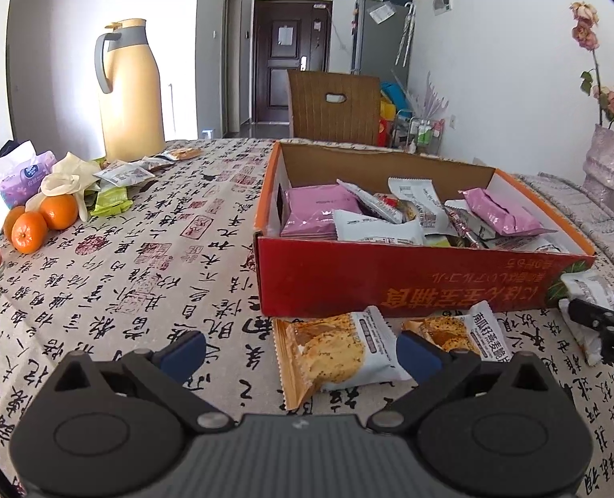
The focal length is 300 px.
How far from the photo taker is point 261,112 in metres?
4.265

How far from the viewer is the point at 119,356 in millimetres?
165

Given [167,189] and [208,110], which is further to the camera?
[208,110]

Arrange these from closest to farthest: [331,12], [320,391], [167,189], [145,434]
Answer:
[145,434] < [320,391] < [167,189] < [331,12]

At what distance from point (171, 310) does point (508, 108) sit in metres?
1.512

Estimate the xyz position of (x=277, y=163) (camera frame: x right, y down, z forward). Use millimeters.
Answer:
(-30, -89, 301)

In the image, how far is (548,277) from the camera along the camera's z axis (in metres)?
0.196

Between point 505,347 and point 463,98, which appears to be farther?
point 463,98

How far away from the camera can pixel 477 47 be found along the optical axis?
120.8 centimetres

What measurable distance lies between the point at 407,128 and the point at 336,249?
2.074 meters

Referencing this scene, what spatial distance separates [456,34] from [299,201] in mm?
2054

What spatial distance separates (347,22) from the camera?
3.444 meters

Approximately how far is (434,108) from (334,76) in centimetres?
127.7

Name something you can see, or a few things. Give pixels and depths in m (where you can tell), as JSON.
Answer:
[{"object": "yellow thermos jug", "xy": [129, 92], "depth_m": 0.437}, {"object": "brown chair", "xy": [334, 106], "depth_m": 1.071}, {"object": "open red cardboard box", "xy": [407, 284], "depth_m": 0.191}, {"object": "tissue pack", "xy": [21, 180]}]

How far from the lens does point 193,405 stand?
6.1cm

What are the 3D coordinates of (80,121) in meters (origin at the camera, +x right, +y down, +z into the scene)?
(-2.384, -1.387, 2.274)

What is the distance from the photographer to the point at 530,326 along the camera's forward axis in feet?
0.676

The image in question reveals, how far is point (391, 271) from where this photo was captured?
0.602 ft
